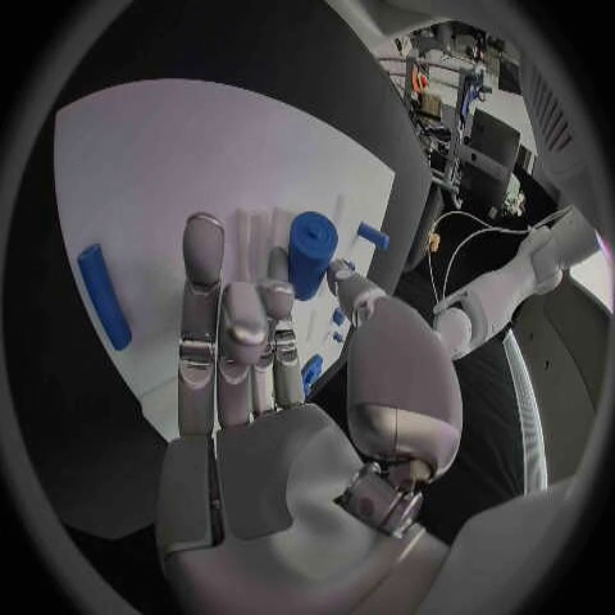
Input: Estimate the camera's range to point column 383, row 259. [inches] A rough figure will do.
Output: Around 15 inches
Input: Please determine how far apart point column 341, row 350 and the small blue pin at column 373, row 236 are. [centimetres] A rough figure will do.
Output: Around 29 centimetres
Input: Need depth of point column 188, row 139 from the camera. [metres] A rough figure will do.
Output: Around 0.07 metres
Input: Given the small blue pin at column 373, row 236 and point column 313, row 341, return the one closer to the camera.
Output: The small blue pin at column 373, row 236
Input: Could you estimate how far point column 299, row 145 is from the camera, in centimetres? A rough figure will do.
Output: Around 11 centimetres
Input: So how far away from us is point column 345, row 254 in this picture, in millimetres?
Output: Around 225 millimetres
